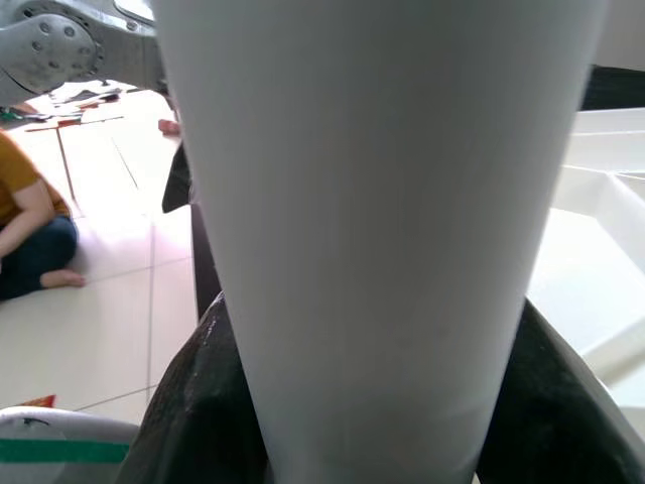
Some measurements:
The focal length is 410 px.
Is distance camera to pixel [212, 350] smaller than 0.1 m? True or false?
True
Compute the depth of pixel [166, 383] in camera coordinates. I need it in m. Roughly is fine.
0.06 m
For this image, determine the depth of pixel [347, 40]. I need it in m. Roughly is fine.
0.04 m
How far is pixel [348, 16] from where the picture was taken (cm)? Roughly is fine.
4 cm
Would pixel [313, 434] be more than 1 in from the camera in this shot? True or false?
True
